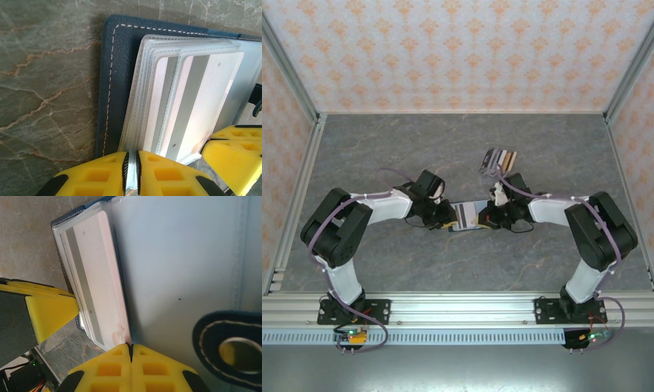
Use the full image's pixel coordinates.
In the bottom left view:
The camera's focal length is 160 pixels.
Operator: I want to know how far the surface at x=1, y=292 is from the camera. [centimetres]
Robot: 10 cm.
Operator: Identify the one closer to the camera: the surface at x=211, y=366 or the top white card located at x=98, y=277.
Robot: The surface at x=211, y=366.
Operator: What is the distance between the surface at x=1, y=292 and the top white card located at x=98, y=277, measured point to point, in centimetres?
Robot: 7 cm.
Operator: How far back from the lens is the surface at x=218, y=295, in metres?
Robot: 0.06 m.
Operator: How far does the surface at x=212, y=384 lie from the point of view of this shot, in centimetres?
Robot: 8 cm.
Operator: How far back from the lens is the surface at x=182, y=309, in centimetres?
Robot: 8 cm.
